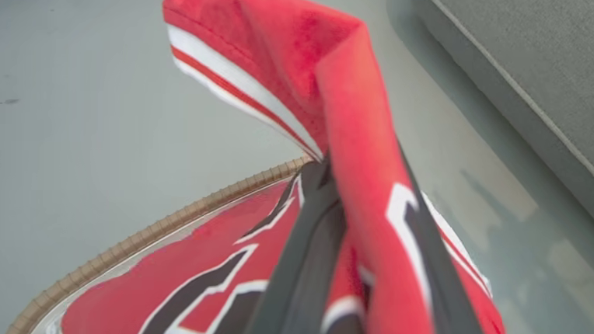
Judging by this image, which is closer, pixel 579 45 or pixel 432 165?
pixel 579 45

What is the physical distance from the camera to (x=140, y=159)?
458 mm

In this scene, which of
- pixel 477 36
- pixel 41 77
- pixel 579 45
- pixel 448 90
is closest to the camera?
pixel 579 45

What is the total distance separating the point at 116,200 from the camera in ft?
1.440

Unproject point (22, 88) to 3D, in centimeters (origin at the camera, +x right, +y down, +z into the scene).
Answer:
(-32.1, -9.3, 47.5)

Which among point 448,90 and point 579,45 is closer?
point 579,45

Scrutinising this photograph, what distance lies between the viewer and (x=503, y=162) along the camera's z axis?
50.5 centimetres

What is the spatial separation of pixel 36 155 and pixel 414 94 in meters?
0.469

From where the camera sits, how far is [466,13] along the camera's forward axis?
0.422 m

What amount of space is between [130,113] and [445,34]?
16.34 inches

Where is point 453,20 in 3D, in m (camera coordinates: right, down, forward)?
(0.199, -0.186, 0.443)

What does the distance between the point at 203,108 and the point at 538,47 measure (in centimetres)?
39.8

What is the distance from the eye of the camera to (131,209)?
17.22 inches

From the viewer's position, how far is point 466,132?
1.699 ft

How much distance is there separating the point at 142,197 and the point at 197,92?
0.144 meters

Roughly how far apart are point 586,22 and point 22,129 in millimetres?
602

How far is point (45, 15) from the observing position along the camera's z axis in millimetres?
518

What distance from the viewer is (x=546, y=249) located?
0.465 m

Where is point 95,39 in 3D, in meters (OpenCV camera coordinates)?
(-0.262, -0.168, 0.512)

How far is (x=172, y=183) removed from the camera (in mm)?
451

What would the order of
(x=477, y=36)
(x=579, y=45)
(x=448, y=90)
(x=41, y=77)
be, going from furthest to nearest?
(x=448, y=90), (x=41, y=77), (x=477, y=36), (x=579, y=45)

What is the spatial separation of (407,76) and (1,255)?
1.687 ft
